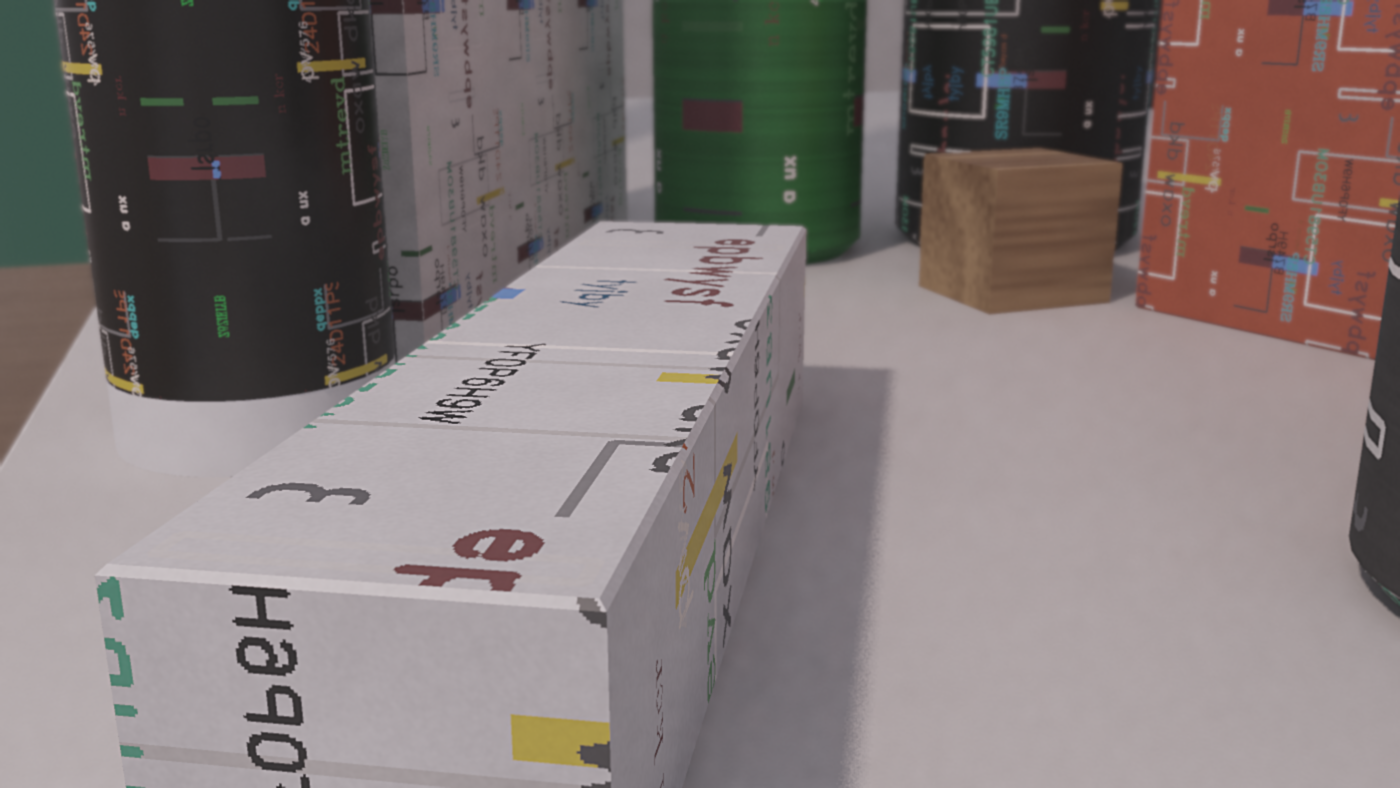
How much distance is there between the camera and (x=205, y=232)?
240mm

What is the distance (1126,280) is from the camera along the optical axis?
1.390 feet

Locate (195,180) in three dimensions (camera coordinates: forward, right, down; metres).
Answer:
(0.237, -0.090, -0.038)

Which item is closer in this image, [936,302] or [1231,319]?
[1231,319]

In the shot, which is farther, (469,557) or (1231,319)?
(1231,319)

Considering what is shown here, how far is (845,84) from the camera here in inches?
17.09

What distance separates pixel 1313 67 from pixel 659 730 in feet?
0.902

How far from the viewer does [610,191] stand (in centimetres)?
49.0

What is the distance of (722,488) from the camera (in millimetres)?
175

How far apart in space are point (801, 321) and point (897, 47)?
3.768 meters

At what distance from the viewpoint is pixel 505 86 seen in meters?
0.371

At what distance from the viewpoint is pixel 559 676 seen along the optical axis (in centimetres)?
11.2

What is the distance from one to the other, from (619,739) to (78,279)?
4.472 metres

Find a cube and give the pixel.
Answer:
[1019,229]

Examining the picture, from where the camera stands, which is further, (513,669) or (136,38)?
(136,38)

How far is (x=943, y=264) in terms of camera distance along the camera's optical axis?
400 mm

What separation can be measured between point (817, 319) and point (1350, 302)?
13.7 cm

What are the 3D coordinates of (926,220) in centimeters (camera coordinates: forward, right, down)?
(40.7, 7.0, -5.3)
